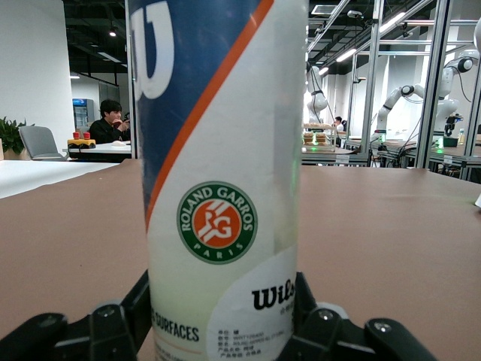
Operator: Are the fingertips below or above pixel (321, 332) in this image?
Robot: above
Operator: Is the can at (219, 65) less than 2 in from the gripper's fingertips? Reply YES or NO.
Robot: NO
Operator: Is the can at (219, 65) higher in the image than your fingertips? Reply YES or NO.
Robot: YES
